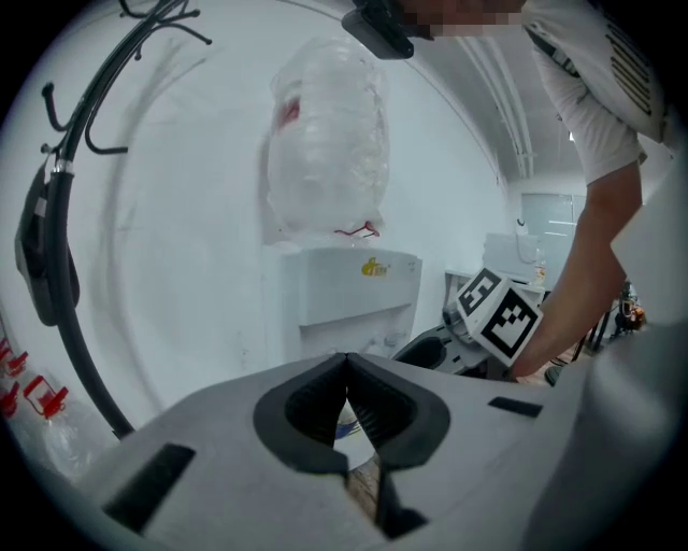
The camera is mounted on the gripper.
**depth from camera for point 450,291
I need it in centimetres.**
The camera is 104.3 cm from point 450,291.

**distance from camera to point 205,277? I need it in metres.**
Around 0.340 m.

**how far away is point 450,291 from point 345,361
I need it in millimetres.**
Roughly 1212 mm.

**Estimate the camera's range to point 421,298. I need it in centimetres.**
I'd say 87.8 cm.

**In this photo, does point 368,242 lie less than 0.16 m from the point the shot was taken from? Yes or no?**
no

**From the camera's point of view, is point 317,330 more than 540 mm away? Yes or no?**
no

